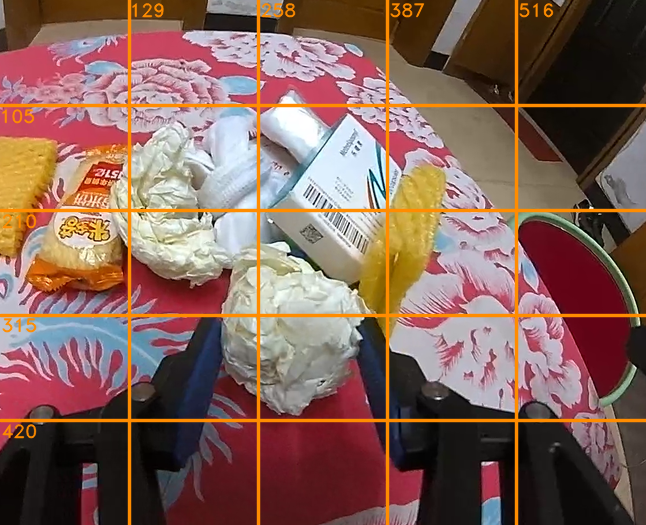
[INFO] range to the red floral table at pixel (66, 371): 12 centimetres.
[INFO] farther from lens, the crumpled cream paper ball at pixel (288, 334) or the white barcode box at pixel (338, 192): The white barcode box.
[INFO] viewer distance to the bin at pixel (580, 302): 41 centimetres.
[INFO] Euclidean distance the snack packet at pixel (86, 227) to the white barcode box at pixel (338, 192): 12 centimetres.
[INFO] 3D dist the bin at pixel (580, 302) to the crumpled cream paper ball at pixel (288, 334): 48 centimetres.
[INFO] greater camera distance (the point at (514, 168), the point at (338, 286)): The point at (514, 168).
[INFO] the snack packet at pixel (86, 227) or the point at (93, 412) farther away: The snack packet at pixel (86, 227).
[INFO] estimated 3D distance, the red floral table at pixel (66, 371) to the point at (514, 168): 191 centimetres.
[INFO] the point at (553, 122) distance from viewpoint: 210 centimetres.
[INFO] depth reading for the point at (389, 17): 183 centimetres.
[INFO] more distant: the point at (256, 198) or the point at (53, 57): The point at (53, 57).
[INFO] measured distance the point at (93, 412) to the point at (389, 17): 241 centimetres.
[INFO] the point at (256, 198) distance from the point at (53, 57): 28 centimetres.
